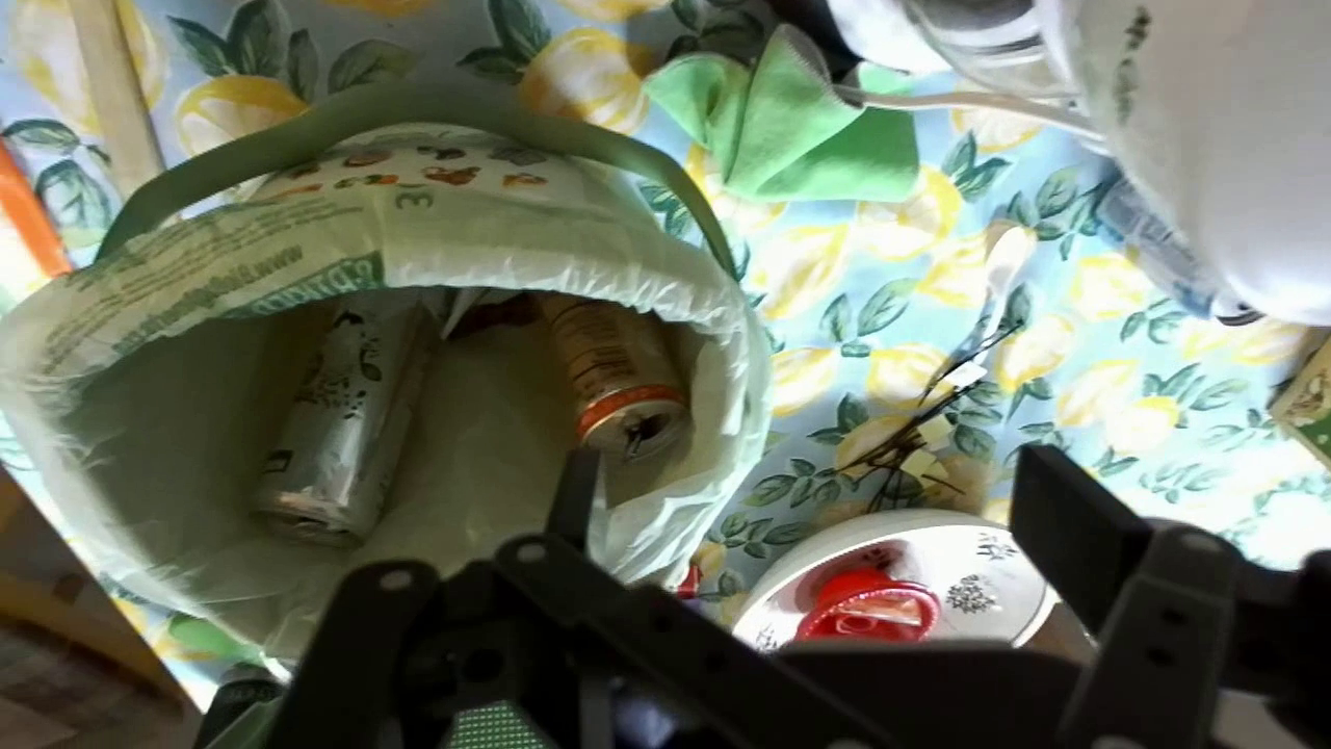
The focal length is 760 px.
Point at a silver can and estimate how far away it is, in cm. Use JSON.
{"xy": [348, 415], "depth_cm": 37.0}
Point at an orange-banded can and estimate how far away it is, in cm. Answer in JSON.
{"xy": [619, 364], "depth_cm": 34.5}
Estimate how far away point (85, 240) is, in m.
0.455
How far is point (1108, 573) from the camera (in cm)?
12.8
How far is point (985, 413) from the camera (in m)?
0.666
